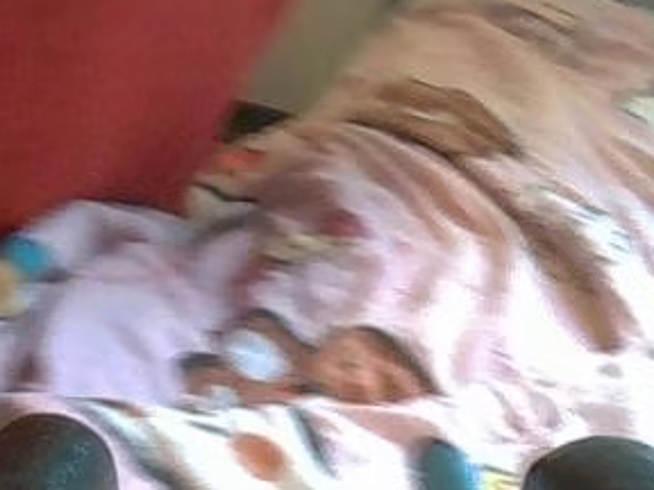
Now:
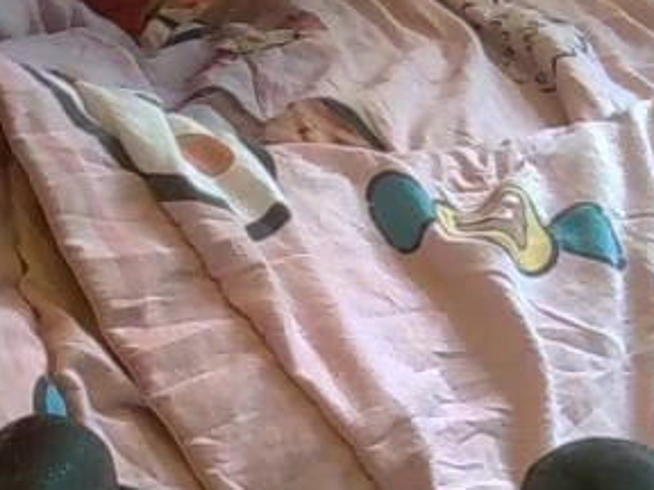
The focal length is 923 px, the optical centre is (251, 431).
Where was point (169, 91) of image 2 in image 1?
[216, 301]
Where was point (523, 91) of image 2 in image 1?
[562, 291]
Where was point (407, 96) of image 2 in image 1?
[451, 315]
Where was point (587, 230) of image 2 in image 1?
out of view
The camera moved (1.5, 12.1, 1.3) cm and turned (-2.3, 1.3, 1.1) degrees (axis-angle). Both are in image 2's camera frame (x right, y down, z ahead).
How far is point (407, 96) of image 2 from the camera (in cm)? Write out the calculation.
Match in image 1: (451, 315)
Lens distortion: small
With the camera's turn undone = (451, 315) rotated by (2.3, -1.3, -1.1) degrees = (428, 274)
Disparity in y = 274 - 96 = 178 px
Pixels from centre = 274 - 431 = -157 px
Depth = (focal length * move down - pixels from centre * move ahead) / disparity = (923 * 12.1 - (-157) * 1.3) / 178 = (11168.3 - (-204.1)) / 178 = 11372.4 / 178 = 63.9 cm
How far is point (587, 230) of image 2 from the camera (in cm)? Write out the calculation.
Match in image 1: out of view, so can't triangulate
Depth by eye: about 49.1 cm
